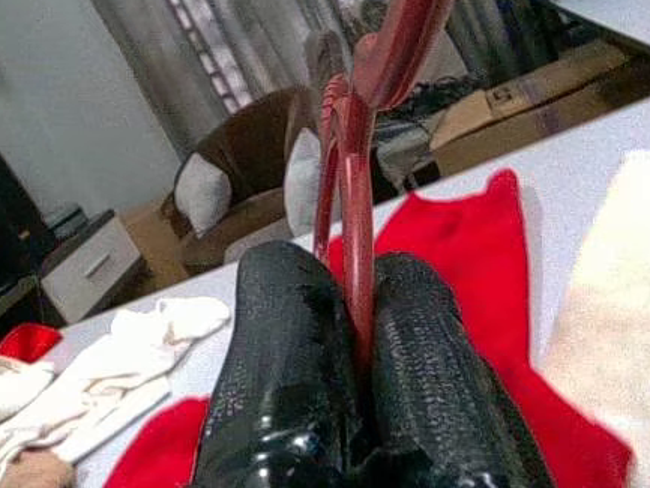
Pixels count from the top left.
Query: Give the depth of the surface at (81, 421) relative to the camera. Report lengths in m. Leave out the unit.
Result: 0.54
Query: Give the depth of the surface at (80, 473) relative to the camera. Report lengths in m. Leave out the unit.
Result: 0.49
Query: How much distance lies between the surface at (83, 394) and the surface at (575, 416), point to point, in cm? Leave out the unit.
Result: 48
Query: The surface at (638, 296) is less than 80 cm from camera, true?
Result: Yes.
